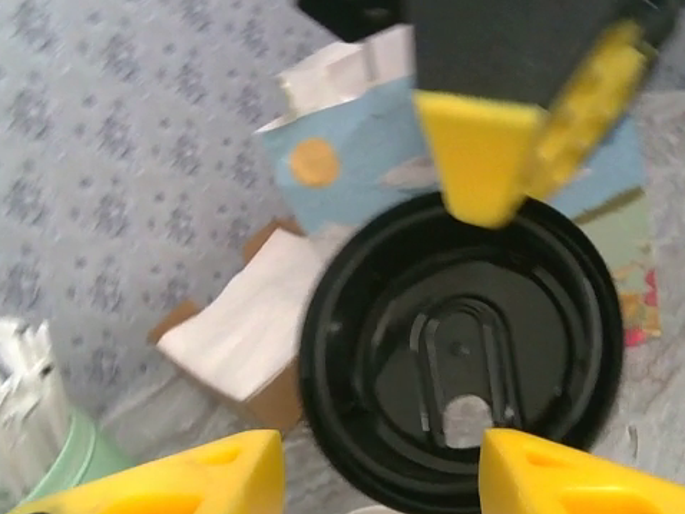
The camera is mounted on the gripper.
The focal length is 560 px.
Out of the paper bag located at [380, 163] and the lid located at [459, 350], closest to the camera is the lid.
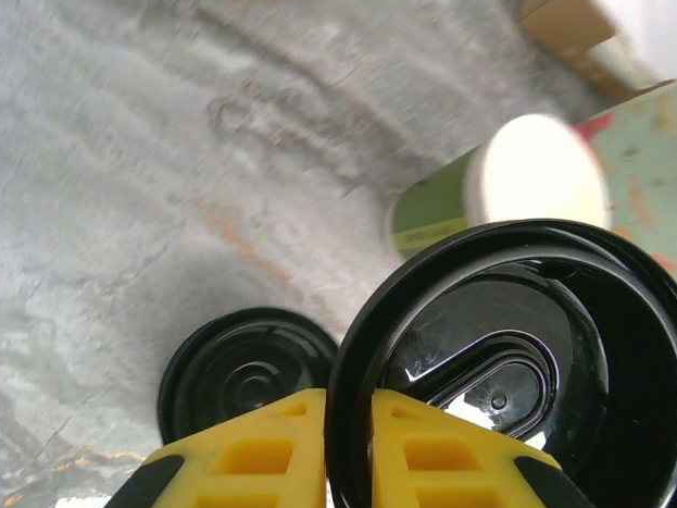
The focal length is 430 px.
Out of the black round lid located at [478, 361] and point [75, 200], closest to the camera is the black round lid located at [478, 361].
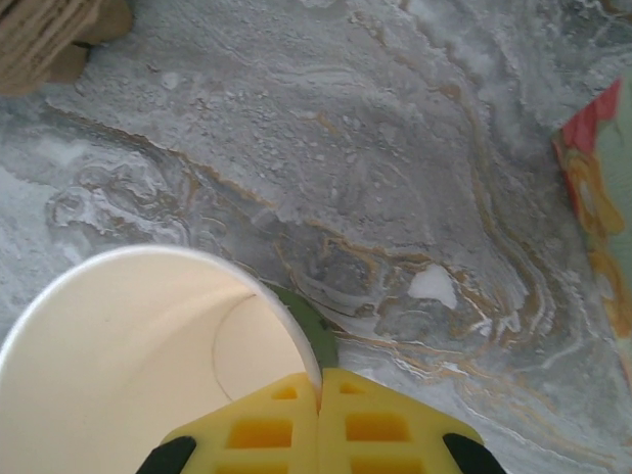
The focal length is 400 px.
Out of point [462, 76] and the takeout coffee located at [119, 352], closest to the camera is the takeout coffee located at [119, 352].
